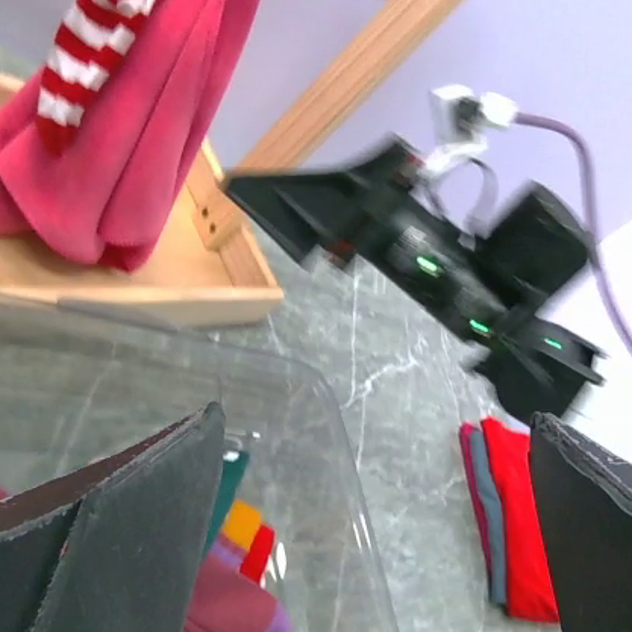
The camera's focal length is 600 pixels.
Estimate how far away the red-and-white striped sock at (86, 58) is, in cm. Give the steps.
Real size ≈ 4.5 cm
Edge pixels: (54, 38), (112, 74)
Apparent size = √((112 - 54)² + (74 - 38)²) = 68 px
Depth = focal length × real size / apparent size = 600 × 4.5 / 68 = 39.7 cm
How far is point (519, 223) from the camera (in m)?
0.387
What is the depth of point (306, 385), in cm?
70.0
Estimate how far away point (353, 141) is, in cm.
80.8
